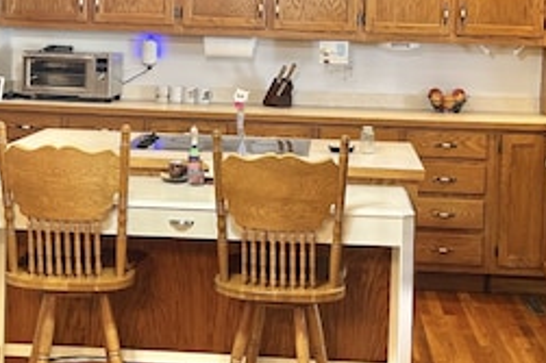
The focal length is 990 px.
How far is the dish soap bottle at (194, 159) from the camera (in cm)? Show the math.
Edges: (194, 125), (195, 185)
Physical size: about 21.7 cm
Apparent size = sqrt((195 - 194)^2 + (185 - 125)^2) = 60 px
Depth = focal length * physical size / apparent size = 990 * 21.7 / 60 = 358.1 cm
